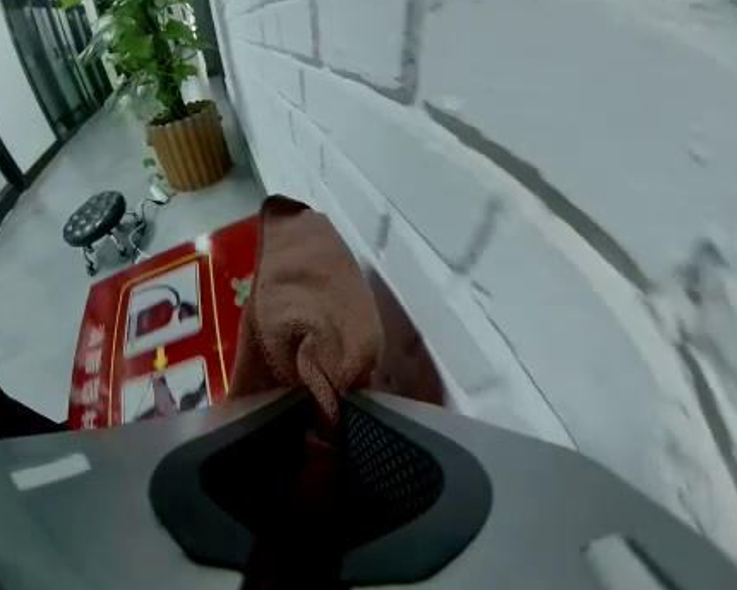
What depth does the camera see the red fire extinguisher box @ x=146, y=337 at?

12.3 centimetres

what is distance of the reddish-brown cloth @ x=307, y=307 to the camera

11.1 centimetres

Depth estimate for pixel x=369, y=263, please.

21.9 centimetres

How far is pixel x=412, y=268 from where the picture was taken?

15.7 centimetres

please estimate depth for pixel x=115, y=163

123.5 centimetres

what depth is pixel x=151, y=204 at

99.4 centimetres

